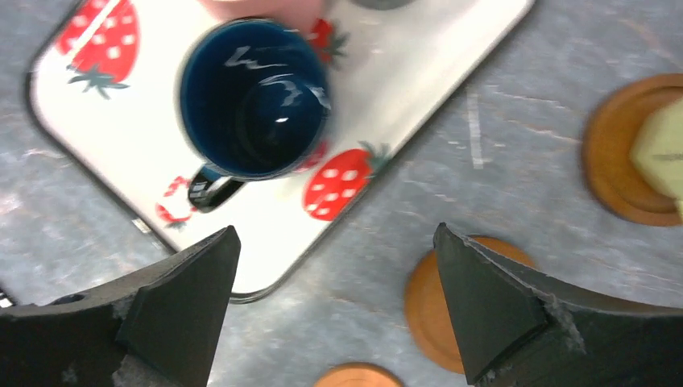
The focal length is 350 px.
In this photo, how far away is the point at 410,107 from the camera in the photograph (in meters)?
0.27

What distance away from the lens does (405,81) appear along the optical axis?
26.6 centimetres

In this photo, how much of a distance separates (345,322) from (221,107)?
193 millimetres

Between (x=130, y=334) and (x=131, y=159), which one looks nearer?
(x=130, y=334)

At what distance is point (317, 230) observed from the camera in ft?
0.91

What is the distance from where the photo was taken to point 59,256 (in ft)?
0.99

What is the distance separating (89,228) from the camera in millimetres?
299

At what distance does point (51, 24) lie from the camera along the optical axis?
0.949 feet

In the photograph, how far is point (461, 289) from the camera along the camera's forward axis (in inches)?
4.61

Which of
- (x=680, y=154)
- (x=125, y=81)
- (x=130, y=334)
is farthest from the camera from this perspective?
(x=125, y=81)

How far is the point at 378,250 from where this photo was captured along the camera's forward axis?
0.921 feet

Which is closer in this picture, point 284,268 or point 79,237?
point 284,268

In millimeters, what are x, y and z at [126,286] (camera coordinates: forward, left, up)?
(83, 52, -22)

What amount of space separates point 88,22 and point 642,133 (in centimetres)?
43.3

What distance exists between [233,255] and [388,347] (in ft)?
0.64

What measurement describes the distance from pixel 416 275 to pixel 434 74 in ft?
0.51

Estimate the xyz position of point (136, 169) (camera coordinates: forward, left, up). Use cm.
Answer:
(28.7, 16.9, 2.1)

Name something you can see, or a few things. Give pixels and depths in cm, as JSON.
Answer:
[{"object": "coaster", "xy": [616, 153], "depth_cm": 25.1}]
